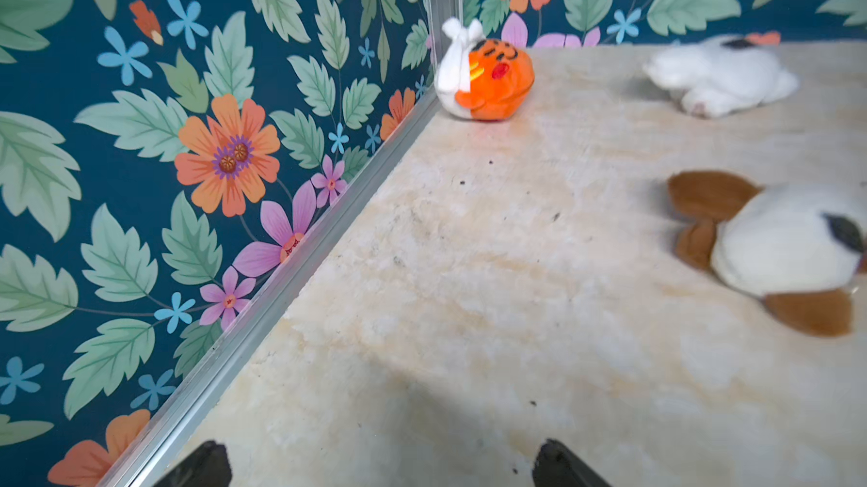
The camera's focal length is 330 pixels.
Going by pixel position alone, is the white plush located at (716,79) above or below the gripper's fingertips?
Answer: above
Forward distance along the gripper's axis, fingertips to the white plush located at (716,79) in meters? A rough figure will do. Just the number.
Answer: 0.23
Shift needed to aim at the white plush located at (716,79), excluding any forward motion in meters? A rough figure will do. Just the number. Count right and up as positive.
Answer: 0.26, 0.10
